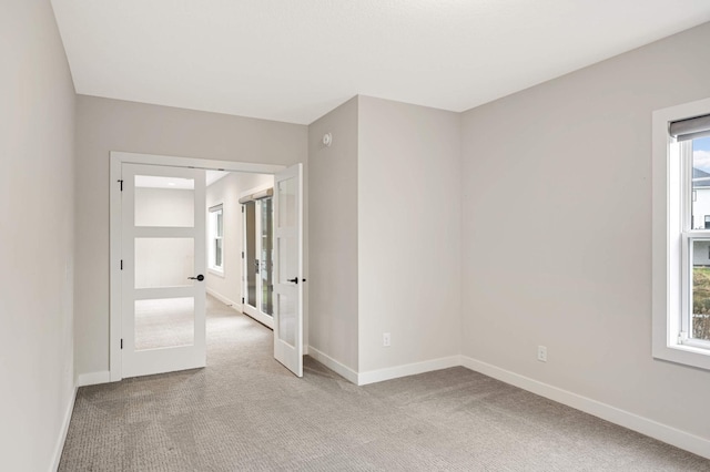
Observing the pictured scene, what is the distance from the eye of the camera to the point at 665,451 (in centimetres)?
263

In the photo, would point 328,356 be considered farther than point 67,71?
Yes

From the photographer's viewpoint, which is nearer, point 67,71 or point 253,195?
point 67,71

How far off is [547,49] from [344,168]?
1931mm

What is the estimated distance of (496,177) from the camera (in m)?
4.01

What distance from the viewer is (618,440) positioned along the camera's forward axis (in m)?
2.78

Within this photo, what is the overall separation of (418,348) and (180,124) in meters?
3.21

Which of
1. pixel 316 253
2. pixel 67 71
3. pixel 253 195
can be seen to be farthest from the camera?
pixel 253 195

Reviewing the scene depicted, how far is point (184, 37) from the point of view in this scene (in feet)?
9.03

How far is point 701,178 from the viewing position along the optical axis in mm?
2756

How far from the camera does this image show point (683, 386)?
267cm

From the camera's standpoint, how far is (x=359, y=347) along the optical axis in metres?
3.85

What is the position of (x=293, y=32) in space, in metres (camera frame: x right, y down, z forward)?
(-0.39, -1.28, 2.70)

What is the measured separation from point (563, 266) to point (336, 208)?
206 centimetres

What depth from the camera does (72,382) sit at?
3445 mm

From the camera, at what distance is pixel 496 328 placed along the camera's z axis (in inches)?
158

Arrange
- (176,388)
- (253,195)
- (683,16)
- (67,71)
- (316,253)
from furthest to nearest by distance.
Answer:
(253,195)
(316,253)
(176,388)
(67,71)
(683,16)

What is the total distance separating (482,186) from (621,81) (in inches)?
57.6

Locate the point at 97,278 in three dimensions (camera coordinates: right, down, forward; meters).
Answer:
(-2.33, 0.39, 3.88)

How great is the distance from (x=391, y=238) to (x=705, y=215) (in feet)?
7.53

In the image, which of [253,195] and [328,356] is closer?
[328,356]

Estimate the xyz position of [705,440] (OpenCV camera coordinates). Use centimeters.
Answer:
(209, 122, 256)

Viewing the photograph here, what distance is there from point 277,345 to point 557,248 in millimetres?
2899
